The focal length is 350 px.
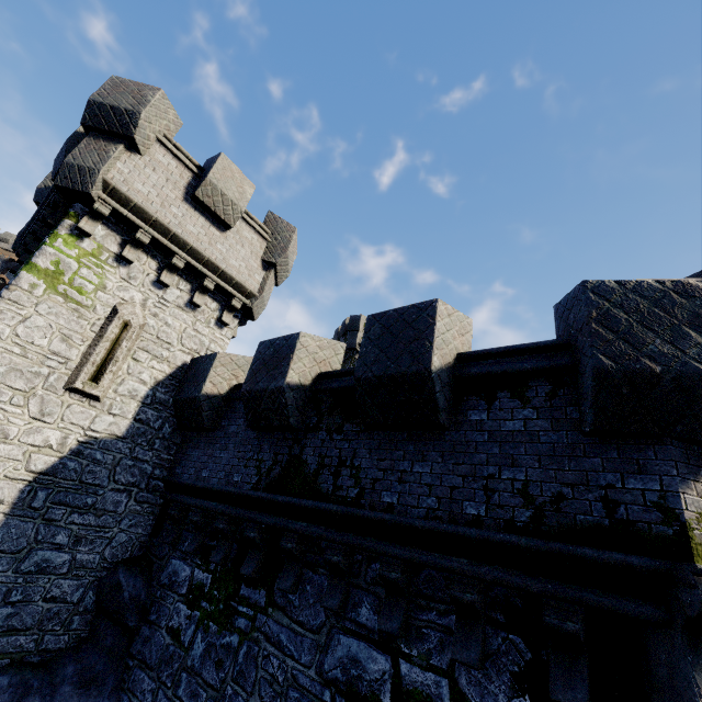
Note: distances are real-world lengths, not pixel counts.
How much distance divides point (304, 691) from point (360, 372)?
4556 mm

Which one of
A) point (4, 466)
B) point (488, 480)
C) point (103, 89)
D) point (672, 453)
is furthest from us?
point (103, 89)

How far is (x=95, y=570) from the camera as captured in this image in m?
7.59

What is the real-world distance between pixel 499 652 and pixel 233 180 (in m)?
12.1

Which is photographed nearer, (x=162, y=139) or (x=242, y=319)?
(x=162, y=139)

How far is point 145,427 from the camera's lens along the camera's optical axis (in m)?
8.75

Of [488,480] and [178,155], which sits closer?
[488,480]

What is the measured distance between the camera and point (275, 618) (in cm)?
574

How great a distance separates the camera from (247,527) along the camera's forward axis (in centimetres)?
661

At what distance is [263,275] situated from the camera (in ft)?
38.7

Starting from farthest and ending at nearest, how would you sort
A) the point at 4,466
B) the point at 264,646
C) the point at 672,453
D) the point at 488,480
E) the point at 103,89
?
the point at 103,89, the point at 4,466, the point at 264,646, the point at 488,480, the point at 672,453

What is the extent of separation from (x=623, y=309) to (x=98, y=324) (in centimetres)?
1002

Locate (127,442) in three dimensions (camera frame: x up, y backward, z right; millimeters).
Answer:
(-2191, -8398, -5341)

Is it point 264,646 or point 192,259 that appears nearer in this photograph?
point 264,646

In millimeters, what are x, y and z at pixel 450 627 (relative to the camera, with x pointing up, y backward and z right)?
(-3381, -4285, 1212)

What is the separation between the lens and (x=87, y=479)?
769 cm

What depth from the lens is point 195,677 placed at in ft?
20.0

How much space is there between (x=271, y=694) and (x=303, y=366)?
16.8ft

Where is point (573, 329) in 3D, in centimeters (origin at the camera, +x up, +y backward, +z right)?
(28, -455, 288)

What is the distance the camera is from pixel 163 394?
9211mm

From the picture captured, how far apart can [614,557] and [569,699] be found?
1385 millimetres

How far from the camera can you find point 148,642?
7.17 m

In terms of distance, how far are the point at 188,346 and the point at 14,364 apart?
11.8 feet
